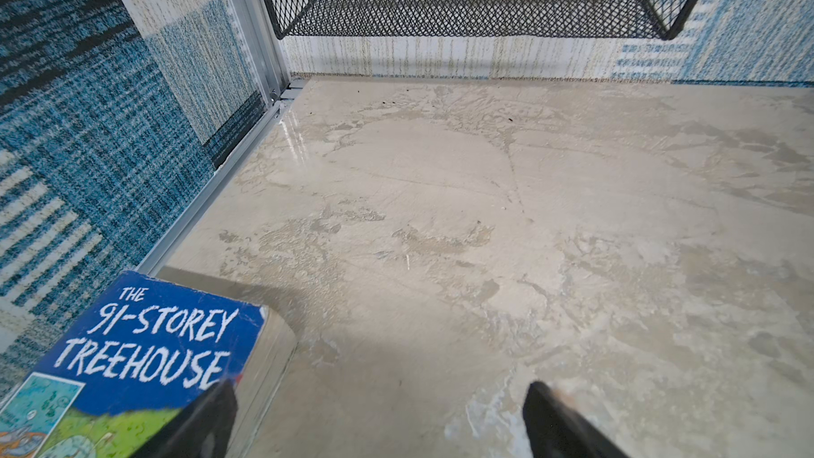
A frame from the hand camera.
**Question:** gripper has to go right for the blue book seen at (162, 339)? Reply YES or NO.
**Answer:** NO

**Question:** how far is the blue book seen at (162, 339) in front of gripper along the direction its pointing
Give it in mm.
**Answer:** 61 millimetres

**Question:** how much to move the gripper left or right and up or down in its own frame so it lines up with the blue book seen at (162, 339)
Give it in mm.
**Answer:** 115 millimetres to the left; 37 millimetres down

